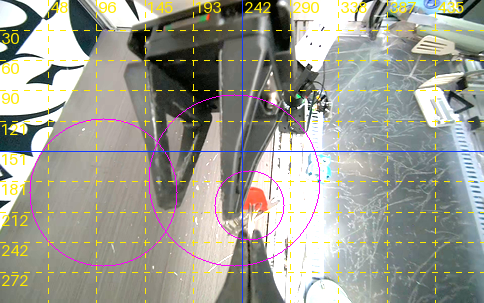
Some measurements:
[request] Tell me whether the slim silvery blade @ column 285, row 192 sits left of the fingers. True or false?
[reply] False.
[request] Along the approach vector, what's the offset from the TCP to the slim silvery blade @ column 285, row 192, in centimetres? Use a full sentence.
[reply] Depth-wise, along the approach, the slim silvery blade @ column 285, row 192 lies in front of the fingers by 27.3 centimetres.
